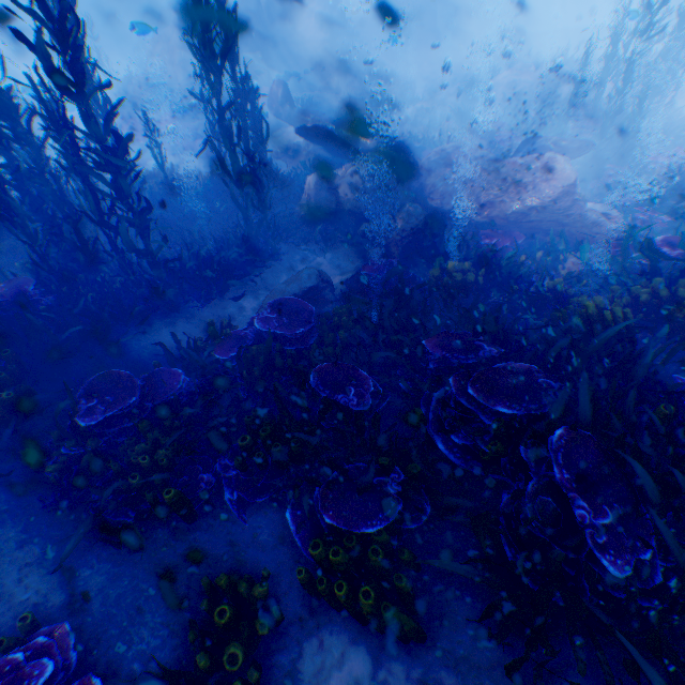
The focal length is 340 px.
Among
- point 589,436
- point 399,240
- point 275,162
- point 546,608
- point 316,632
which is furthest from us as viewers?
point 275,162

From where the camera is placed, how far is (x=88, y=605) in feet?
12.2

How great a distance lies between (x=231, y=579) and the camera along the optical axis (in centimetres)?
348

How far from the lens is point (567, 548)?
2576 millimetres

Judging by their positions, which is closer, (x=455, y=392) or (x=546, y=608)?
(x=546, y=608)

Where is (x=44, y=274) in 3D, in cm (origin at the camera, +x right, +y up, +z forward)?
(-729, 166, 838)

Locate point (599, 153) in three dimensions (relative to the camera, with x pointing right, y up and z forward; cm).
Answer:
(1140, 837, 1517)

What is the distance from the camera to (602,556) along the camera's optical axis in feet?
7.84

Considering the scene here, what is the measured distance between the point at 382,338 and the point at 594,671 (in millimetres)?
4586

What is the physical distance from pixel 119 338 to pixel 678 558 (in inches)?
343

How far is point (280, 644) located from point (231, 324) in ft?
18.3

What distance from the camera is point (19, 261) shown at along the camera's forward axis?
888 cm

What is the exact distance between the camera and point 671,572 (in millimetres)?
2660

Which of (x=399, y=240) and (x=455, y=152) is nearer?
(x=399, y=240)

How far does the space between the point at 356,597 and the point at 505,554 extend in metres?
1.37

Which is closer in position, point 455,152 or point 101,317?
point 101,317

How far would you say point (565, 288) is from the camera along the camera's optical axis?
6.70m

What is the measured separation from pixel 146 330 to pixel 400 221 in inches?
269

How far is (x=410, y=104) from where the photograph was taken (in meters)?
29.2

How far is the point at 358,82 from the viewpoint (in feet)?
112

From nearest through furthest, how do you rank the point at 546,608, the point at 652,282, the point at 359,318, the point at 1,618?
1. the point at 546,608
2. the point at 1,618
3. the point at 652,282
4. the point at 359,318

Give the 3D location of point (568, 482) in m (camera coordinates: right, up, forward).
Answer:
(1.80, -1.11, 2.72)

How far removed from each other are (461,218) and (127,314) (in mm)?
9564
